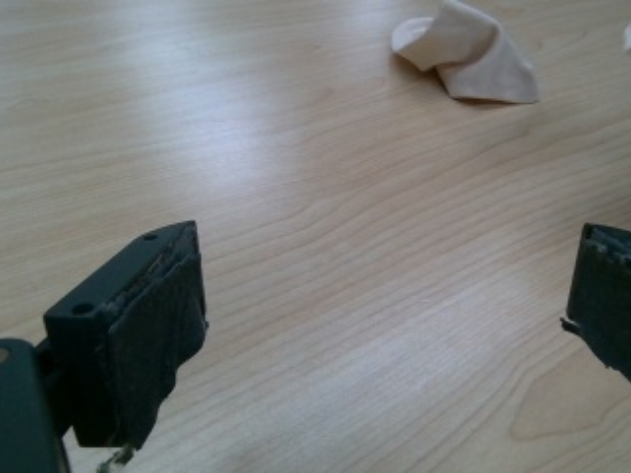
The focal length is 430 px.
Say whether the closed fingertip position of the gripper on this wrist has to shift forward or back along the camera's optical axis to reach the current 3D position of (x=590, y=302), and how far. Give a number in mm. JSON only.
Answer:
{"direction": "back", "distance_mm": 27}

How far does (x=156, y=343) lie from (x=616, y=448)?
6.01 inches

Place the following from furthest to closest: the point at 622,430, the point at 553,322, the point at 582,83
the point at 582,83
the point at 553,322
the point at 622,430

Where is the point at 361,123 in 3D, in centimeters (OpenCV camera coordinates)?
(2.9, -7.0, 26.3)

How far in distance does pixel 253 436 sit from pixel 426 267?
0.325 ft

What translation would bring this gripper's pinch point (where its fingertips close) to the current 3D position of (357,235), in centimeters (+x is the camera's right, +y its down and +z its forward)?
(0.3, -0.8, 8.7)

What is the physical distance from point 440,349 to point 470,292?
0.032m

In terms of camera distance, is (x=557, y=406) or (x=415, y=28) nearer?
(x=557, y=406)

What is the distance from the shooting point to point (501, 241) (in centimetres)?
20.0

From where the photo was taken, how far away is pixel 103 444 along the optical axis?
0.231 ft

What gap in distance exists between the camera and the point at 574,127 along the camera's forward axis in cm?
27.0

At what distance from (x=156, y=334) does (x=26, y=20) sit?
1.226 ft

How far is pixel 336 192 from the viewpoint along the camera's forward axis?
0.220 meters

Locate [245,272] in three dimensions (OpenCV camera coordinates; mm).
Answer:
(-29, 15, 184)

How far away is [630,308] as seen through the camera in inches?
2.97

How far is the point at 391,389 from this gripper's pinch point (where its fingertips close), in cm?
6.1

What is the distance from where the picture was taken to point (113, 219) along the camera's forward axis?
203 mm

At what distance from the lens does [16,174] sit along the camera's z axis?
0.729 feet

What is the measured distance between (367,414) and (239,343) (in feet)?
0.175

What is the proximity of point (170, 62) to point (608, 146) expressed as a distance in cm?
29.8

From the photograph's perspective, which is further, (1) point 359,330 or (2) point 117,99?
(2) point 117,99

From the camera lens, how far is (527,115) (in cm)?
27.8

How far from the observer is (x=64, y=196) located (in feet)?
0.697

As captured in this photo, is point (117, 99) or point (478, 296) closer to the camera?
point (478, 296)

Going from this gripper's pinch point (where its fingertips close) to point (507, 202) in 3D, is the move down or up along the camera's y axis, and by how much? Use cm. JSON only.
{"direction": "up", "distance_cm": 2.6}

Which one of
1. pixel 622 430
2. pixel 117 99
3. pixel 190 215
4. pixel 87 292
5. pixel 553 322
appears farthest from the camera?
pixel 117 99

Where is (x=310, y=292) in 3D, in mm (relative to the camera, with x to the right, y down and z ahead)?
(-2, 23, 178)
